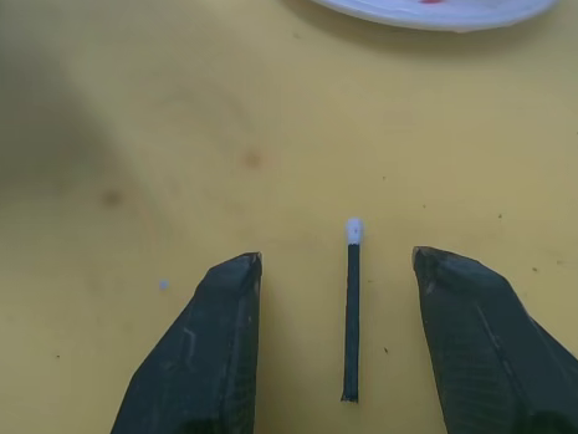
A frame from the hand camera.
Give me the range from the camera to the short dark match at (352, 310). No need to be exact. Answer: roughly 0.10 metres
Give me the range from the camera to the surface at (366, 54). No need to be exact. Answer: roughly 0.17 metres
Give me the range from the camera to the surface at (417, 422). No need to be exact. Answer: roughly 0.09 metres
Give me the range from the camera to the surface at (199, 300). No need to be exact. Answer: roughly 0.08 metres
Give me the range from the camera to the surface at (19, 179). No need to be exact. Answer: roughly 0.12 metres
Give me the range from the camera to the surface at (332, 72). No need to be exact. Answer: roughly 0.16 metres
